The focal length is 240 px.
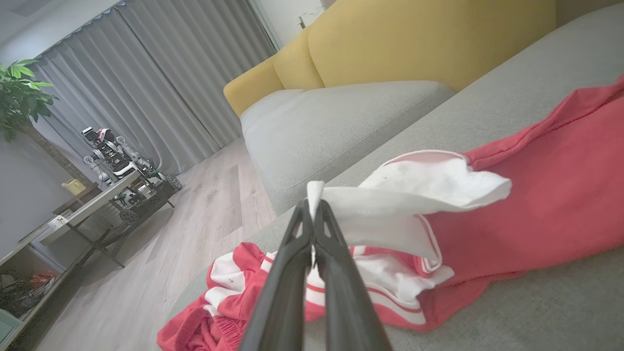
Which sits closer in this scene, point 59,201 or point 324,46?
point 324,46

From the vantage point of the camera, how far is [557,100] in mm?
272

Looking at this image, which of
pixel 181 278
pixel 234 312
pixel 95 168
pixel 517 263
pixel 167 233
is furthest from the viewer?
pixel 95 168

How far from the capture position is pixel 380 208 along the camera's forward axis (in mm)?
113

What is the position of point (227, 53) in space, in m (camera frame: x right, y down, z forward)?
(-1.067, -1.485, 3.077)

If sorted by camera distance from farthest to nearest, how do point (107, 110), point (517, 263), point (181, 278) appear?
point (107, 110) → point (181, 278) → point (517, 263)

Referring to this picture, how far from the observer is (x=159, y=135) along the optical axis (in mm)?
3112

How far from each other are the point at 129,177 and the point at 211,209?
0.659 meters

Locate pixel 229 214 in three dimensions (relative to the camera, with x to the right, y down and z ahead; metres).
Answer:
(-0.483, 0.279, 1.427)

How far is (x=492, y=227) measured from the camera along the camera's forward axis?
184 millimetres

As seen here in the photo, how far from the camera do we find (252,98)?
2.508 meters

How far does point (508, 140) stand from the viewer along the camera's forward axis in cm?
24.4

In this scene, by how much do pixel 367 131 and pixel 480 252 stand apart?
42.7 centimetres

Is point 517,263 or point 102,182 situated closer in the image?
point 517,263

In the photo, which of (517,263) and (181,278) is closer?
(517,263)

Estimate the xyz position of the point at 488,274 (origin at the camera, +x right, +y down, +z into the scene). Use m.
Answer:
(0.125, 0.075, 0.163)

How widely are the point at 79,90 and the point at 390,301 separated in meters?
3.931

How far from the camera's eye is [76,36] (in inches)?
101.09

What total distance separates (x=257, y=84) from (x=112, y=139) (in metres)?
1.683

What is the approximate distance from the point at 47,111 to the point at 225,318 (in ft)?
10.721

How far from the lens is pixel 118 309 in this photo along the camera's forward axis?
1.187 meters

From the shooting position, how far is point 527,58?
0.402m

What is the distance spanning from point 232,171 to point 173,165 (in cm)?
165.7
